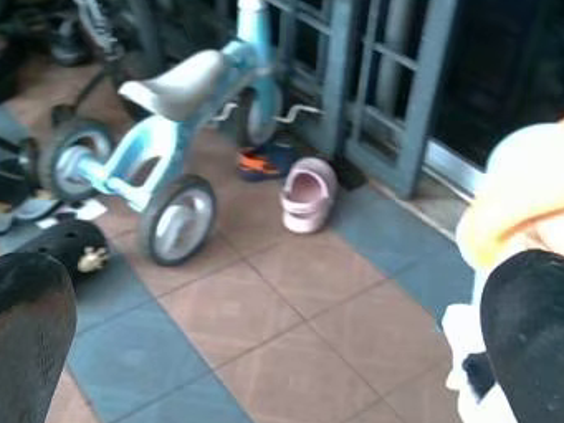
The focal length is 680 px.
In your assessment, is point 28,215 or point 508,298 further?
point 28,215

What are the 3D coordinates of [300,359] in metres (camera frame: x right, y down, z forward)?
(0.028, 0.233, 1.052)

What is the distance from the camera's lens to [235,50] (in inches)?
50.03

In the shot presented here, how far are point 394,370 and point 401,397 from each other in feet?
0.157

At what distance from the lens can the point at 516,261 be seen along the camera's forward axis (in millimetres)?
103

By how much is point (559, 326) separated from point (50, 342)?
0.066 m

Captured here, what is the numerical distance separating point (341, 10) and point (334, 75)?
0.397ft

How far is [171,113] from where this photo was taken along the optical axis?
115.5 centimetres

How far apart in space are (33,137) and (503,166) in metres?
1.271

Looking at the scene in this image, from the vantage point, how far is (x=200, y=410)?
0.975 meters

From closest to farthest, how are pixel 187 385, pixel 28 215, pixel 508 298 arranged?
pixel 508 298 → pixel 187 385 → pixel 28 215

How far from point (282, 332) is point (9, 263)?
102.3cm

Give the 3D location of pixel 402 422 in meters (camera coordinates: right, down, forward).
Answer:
(0.176, 0.308, 0.977)

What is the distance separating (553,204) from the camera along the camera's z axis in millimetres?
343

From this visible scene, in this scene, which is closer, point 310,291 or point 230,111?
point 310,291

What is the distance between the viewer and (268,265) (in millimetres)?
1203

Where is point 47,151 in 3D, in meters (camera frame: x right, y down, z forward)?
(-0.438, -0.113, 1.236)

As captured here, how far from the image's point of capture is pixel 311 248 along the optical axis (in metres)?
1.240

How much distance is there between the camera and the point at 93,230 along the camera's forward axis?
1.157 meters

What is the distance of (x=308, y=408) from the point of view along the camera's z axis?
3.235ft

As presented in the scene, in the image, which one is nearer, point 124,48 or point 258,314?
point 258,314

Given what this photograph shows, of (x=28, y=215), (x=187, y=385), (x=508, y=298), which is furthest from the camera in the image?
(x=28, y=215)

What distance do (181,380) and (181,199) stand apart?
0.310 metres
